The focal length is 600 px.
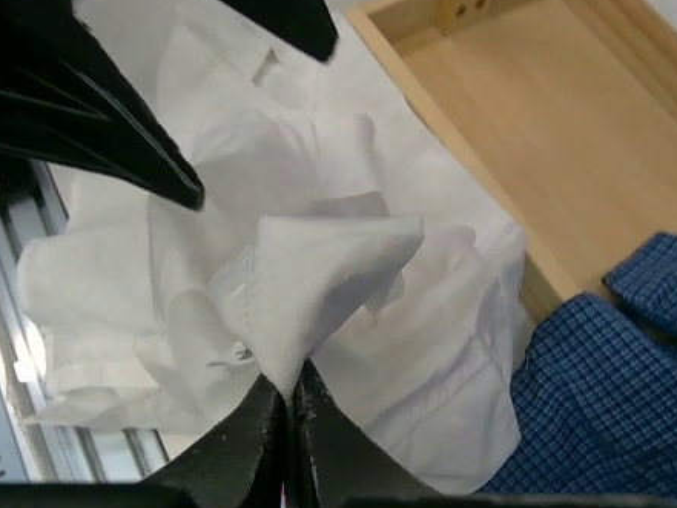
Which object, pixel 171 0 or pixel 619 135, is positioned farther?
pixel 171 0

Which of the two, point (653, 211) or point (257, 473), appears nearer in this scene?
point (257, 473)

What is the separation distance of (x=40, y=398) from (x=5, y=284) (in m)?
0.098

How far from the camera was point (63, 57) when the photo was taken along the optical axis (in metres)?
0.158

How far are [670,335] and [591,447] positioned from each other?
0.098 metres

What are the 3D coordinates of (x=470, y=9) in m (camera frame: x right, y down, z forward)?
(0.119, -0.222, 0.566)

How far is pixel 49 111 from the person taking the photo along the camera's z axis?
0.182 metres

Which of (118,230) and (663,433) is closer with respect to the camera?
(663,433)

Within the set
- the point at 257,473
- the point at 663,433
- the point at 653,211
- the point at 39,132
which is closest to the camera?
the point at 257,473

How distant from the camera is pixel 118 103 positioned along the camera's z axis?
0.169 metres

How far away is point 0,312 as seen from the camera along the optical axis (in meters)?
0.440

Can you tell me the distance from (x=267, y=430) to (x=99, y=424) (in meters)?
0.360

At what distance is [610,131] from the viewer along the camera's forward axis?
1.763 ft

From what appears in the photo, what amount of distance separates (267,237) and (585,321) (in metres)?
0.315

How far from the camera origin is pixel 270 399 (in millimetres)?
112

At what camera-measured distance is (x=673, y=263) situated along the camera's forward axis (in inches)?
18.35

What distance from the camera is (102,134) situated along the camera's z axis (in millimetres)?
182

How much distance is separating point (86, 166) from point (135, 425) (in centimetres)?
27.0

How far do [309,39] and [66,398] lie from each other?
1.031 feet

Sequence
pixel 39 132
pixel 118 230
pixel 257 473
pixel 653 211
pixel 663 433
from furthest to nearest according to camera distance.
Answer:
pixel 653 211 → pixel 118 230 → pixel 663 433 → pixel 39 132 → pixel 257 473

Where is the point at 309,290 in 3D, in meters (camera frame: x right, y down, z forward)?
(-0.007, 0.008, 0.133)

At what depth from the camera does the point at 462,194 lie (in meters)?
0.443

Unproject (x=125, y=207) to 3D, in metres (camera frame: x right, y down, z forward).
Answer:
(-0.168, -0.036, 0.465)
